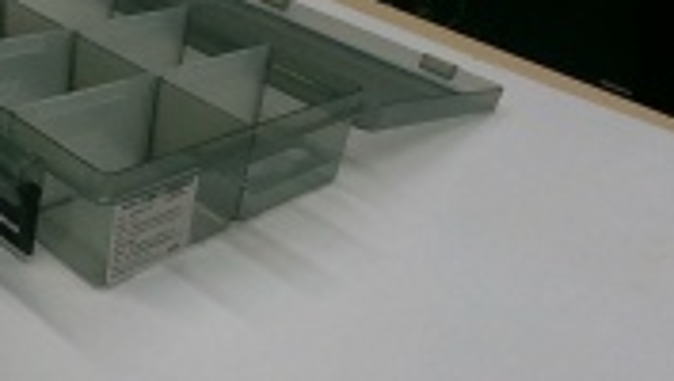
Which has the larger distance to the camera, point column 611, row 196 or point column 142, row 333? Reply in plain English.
Between point column 611, row 196 and point column 142, row 333, the greater distance from the camera belongs to point column 611, row 196.
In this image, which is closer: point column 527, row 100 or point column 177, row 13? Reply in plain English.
Of point column 527, row 100 and point column 177, row 13, the lower depth value goes to point column 177, row 13.
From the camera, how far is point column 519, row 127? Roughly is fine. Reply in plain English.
In this image, the depth of point column 519, row 127 is roughly 17 in.
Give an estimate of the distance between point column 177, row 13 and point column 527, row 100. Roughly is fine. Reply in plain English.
The distance separating point column 177, row 13 and point column 527, row 100 is roughly 8 in.
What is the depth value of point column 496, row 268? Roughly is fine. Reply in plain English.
The depth of point column 496, row 268 is 12 in.
